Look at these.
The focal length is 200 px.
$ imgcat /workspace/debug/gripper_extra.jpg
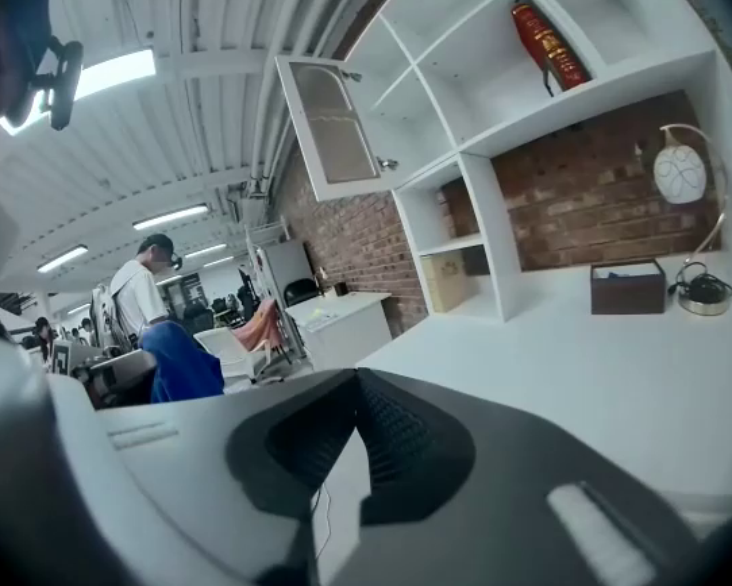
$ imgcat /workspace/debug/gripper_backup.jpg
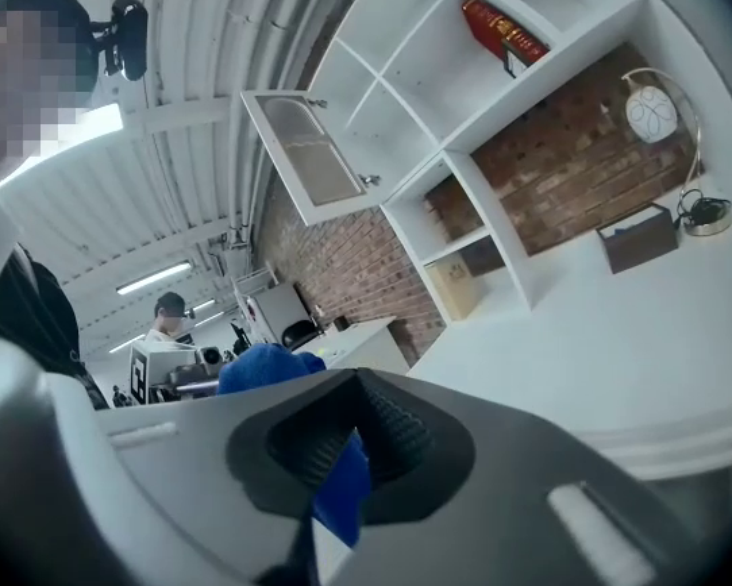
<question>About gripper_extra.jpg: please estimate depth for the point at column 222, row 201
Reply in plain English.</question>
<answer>The distance from the camera to the point at column 222, row 201 comes out to 3.12 m.</answer>
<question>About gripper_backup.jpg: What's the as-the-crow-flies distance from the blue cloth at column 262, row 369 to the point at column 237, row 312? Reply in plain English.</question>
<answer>The point at column 237, row 312 lies at a distance from the blue cloth at column 262, row 369 of about 4.44 m.</answer>
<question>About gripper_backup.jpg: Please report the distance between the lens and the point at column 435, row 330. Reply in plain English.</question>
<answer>In camera coordinates, the point at column 435, row 330 has a depth of 1.21 m.</answer>
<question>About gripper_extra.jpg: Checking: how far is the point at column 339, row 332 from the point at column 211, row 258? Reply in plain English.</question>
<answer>The vector from the point at column 339, row 332 to the point at column 211, row 258 has a length of 3.63 m.</answer>
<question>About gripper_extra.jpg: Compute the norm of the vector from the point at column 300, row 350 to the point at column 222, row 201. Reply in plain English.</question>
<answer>The distance separating the point at column 300, row 350 and the point at column 222, row 201 is roughly 3.13 m.</answer>
